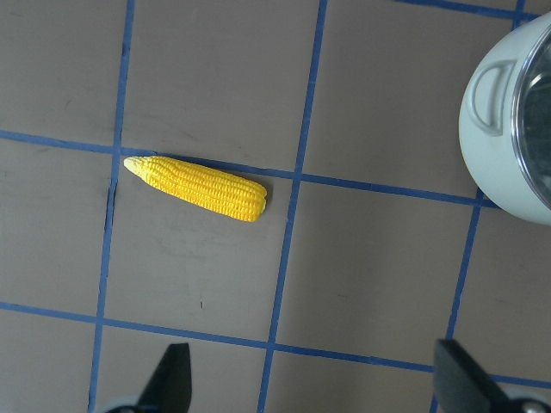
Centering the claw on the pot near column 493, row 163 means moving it 8.7 inches right and 3.0 inches up.
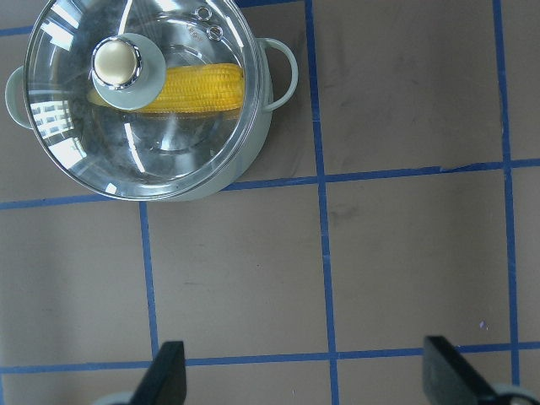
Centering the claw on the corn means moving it 3.2 inches left and 6.2 inches up.
